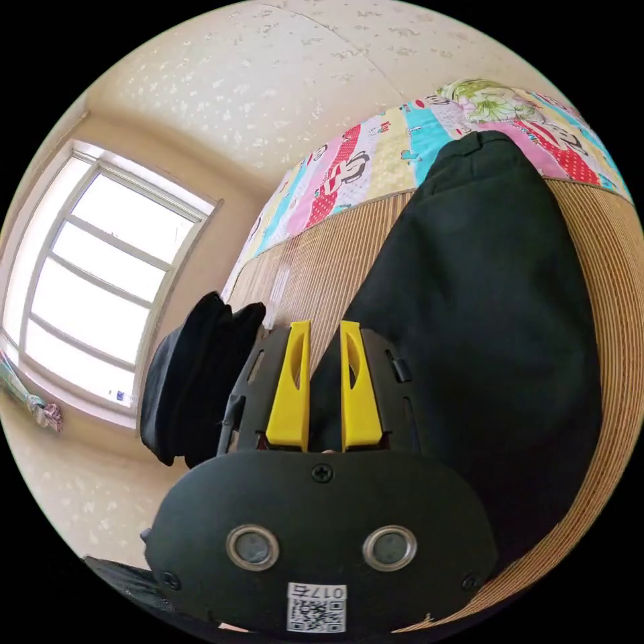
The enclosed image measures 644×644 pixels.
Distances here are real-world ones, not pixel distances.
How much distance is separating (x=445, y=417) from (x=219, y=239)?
164.7cm

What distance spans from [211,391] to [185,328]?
126 millimetres

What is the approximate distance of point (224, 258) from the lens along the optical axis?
1314 millimetres

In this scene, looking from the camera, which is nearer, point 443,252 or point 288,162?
point 443,252

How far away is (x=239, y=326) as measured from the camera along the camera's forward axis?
0.355 metres

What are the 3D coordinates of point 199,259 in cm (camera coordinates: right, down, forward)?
(-92.5, -51.3, 119.4)

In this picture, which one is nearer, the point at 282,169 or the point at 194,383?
the point at 194,383

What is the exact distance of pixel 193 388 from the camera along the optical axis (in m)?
0.283

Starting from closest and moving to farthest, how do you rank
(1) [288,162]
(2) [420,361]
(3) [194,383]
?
(2) [420,361]
(3) [194,383]
(1) [288,162]

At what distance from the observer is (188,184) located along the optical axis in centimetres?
100.2

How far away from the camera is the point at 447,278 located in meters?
0.181

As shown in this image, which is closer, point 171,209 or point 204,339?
point 204,339

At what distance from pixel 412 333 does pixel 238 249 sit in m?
1.547

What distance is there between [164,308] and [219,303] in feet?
3.905

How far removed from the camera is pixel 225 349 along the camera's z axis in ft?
1.085

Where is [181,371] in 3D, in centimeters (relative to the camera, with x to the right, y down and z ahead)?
(-24.8, 7.9, 27.2)

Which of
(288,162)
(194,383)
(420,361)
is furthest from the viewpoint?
(288,162)

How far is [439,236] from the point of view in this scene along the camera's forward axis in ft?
0.646

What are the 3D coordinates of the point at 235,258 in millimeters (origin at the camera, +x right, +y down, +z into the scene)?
(-697, -552, 1365)

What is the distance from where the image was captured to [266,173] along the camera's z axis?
109.2 cm

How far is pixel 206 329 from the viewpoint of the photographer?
0.312m

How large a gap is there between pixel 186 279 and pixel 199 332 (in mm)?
1202

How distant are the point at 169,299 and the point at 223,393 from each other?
1.237 m
